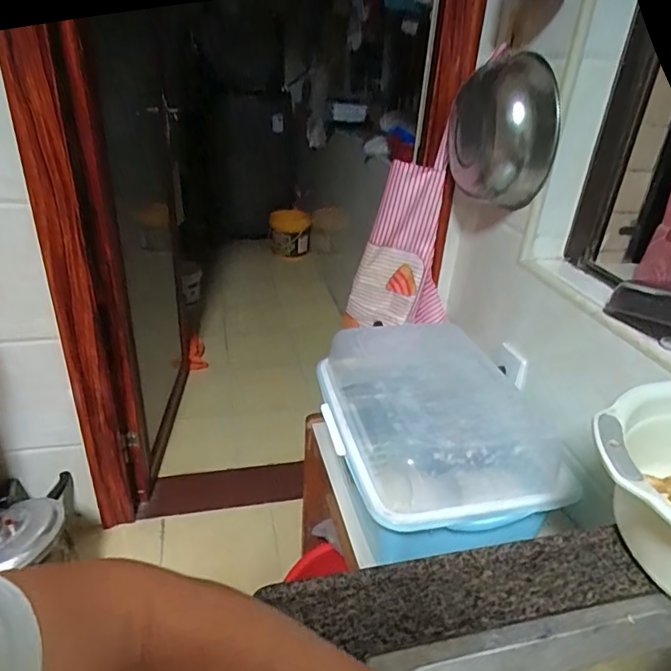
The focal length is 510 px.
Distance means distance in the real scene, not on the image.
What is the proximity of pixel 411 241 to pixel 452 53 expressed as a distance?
0.369m

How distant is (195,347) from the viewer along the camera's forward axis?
83.79 inches

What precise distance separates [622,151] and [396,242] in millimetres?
452

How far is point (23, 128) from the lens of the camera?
40.39 inches

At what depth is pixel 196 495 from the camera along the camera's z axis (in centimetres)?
153.0

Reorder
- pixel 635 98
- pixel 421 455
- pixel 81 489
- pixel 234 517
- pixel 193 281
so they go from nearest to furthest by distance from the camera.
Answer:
pixel 421 455 < pixel 635 98 < pixel 81 489 < pixel 234 517 < pixel 193 281

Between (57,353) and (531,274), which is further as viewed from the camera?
(57,353)

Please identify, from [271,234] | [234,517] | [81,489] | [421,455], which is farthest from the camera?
[271,234]

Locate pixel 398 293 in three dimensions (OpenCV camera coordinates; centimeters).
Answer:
(14.1, -9.5, 114.3)

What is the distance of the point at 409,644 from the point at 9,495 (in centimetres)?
114.9

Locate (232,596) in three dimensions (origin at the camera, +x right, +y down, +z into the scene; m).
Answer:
(-0.070, 0.178, 0.348)

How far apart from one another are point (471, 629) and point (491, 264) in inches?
33.38

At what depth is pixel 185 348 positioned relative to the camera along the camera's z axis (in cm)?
204.3

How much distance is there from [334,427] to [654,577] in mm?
488

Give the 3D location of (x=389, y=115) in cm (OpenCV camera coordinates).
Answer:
(18.8, -77.2, 179.3)

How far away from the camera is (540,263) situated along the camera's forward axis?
37.85 inches

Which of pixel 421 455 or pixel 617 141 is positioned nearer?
pixel 421 455

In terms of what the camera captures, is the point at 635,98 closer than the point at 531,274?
Yes

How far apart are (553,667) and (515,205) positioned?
30.44 inches

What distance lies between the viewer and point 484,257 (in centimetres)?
114.1

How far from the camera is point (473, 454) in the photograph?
67.1cm

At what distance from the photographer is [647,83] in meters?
0.839

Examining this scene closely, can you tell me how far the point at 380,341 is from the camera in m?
0.939
